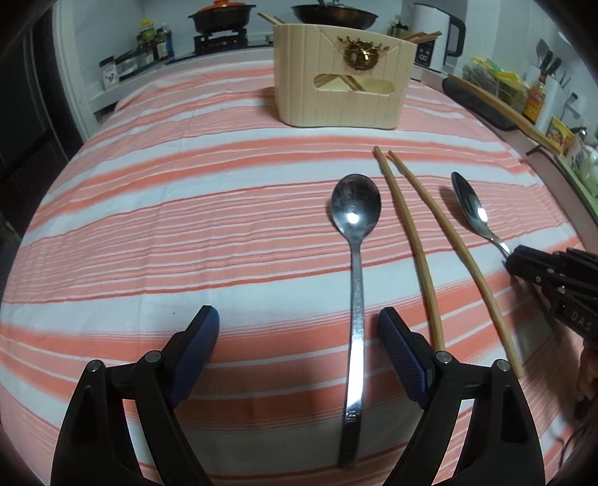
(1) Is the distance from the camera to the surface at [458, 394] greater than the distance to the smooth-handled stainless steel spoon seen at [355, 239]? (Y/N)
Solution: N.
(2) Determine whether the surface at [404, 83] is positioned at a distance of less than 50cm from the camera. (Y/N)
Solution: Y.
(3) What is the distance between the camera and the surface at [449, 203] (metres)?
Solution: It's about 0.164m away.
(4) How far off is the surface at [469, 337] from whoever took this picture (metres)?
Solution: Roughly 0.100m from the viewpoint.
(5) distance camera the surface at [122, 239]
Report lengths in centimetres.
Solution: Roughly 13.6cm from the viewpoint.
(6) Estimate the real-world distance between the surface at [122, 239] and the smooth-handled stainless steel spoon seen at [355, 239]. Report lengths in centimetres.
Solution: Just about 16.6cm.
